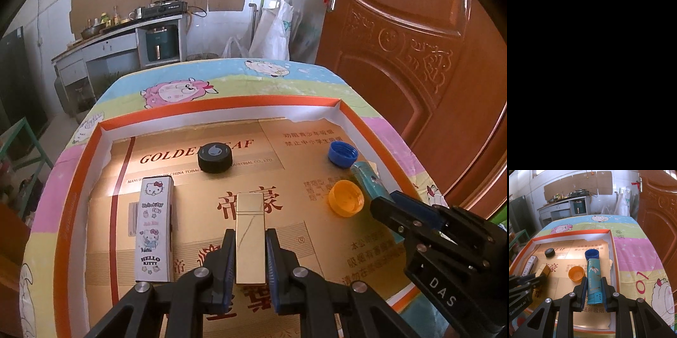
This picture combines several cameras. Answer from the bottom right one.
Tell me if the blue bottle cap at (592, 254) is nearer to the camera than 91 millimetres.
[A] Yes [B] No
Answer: [B]
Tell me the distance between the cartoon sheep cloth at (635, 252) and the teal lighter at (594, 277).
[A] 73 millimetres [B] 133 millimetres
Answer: [B]
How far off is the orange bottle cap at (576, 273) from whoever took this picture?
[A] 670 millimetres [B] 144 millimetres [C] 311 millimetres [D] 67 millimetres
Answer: [B]
